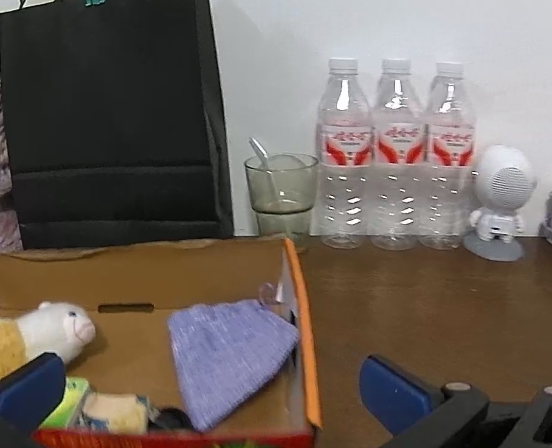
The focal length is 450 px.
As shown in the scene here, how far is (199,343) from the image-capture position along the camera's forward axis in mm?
357

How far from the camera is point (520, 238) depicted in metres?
0.564

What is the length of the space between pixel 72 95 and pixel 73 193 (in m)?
0.114

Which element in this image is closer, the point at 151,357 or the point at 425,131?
the point at 151,357

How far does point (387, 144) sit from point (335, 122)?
63mm

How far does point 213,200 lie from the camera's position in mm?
467

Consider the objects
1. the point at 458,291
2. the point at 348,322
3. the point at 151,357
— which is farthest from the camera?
the point at 458,291

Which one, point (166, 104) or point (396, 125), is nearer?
point (166, 104)

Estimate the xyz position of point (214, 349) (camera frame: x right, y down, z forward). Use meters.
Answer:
(-0.048, 0.101, 0.352)

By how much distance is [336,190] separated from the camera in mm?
526

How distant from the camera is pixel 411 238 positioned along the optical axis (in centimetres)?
55.5

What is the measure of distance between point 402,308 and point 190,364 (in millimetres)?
214

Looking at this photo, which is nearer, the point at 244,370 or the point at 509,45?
the point at 244,370

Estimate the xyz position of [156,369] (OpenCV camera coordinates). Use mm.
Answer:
(-96, 119, 347)

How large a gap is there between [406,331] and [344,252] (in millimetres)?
170

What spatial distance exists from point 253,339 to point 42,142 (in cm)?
32.8

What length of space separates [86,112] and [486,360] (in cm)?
46.3

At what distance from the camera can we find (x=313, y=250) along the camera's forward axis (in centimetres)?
55.2

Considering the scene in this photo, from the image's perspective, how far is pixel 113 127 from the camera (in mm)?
453

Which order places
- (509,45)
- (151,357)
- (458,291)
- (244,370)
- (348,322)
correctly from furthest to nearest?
1. (509,45)
2. (458,291)
3. (348,322)
4. (151,357)
5. (244,370)

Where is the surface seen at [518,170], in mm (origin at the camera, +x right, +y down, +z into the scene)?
(288, -65, 477)

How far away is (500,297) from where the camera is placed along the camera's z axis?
435 mm

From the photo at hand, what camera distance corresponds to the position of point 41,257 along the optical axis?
15.88 inches
